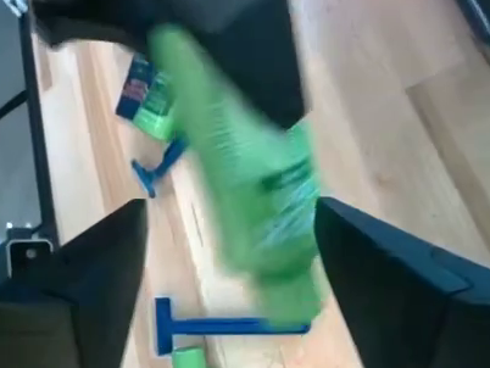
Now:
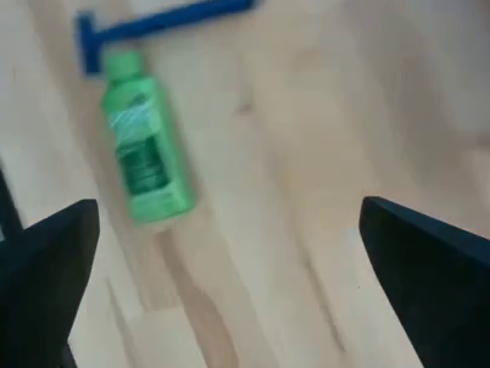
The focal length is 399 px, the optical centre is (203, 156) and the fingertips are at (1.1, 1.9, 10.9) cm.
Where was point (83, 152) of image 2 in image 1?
out of view
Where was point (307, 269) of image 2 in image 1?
out of view
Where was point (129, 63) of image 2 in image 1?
[194, 366]
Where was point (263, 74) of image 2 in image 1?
out of view
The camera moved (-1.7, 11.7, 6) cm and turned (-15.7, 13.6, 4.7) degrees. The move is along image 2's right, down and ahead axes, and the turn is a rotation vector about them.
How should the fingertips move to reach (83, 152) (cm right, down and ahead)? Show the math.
Match in image 1: out of view, so can't triangulate
Depth by eye ≈ 26.1 cm
Right of the camera = (x - centre x) × depth / focal length = (83 - 203) × 26.1 / 399 = -7.8 cm
Down from the camera = (y - centre y) × depth / focal length = (152 - 156) × 26.1 / 399 = -0.3 cm
Offset = (right, down, depth) - fingertips = (-7.8, -0.3, 26.1) - (1.1, 1.9, 10.9) = (-8.9, -2.2, 15.2) cm
Would closing now pinch that exact spot? no
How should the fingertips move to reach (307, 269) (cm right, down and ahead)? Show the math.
Match in image 1: out of view, so can't triangulate
Depth by eye ≈ 22.5 cm
Right of the camera = (x - centre x) × depth / focal length = (307 - 203) × 22.5 / 399 = 5.9 cm
Down from the camera = (y - centre y) × depth / focal length = (269 - 156) × 22.5 / 399 = 6.4 cm
Offset = (right, down, depth) - fingertips = (5.9, 6.4, 22.5) - (1.1, 1.9, 10.9) = (4.8, 4.5, 11.6) cm
Would closing now pinch that exact spot? no
